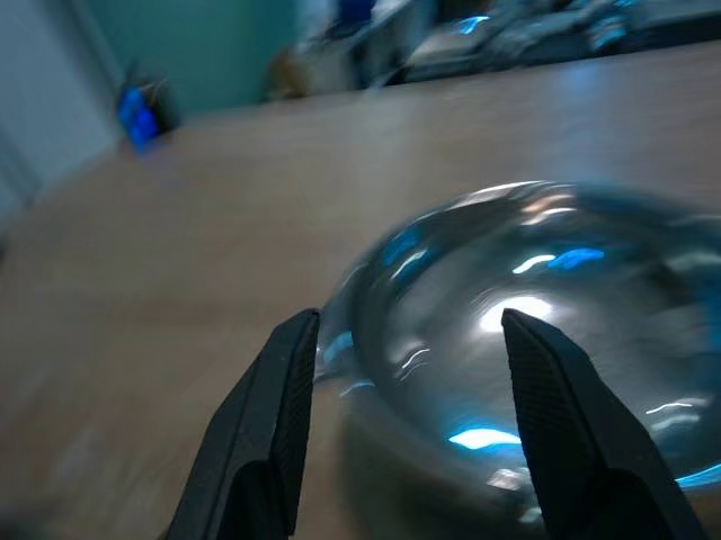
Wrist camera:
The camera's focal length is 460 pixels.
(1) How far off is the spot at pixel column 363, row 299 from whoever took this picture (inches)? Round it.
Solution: approx. 8 in
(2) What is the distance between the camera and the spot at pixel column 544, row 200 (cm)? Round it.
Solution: approx. 20 cm
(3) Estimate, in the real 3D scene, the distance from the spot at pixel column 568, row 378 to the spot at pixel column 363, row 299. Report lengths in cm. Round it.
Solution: approx. 12 cm
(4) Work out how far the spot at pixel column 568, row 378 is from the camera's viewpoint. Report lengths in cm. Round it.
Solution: approx. 8 cm
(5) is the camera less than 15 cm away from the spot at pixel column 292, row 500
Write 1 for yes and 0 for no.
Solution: 1
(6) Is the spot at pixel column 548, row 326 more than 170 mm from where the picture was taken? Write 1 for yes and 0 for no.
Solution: 0
